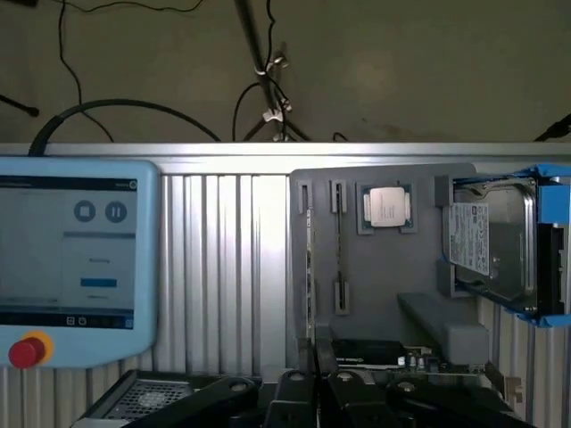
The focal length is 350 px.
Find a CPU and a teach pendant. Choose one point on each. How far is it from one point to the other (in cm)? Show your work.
CPU: at (388, 206), depth ≈ 38.0 cm
Teach pendant: at (77, 259), depth ≈ 38.0 cm
Gap across the image ≈ 34.4 cm
Depth gap = 38.0 − 38.0 = 0.0 cm
Distance = √(gap across the image² + depth gap²) = √(34.4² + 0.0²) = 34.4 cm
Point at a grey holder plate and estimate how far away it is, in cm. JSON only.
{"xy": [375, 285], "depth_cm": 39.7}
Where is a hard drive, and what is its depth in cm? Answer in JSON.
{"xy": [495, 240], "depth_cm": 28.6}
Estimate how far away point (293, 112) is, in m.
1.244
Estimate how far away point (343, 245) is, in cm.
39.6
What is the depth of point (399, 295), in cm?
39.0
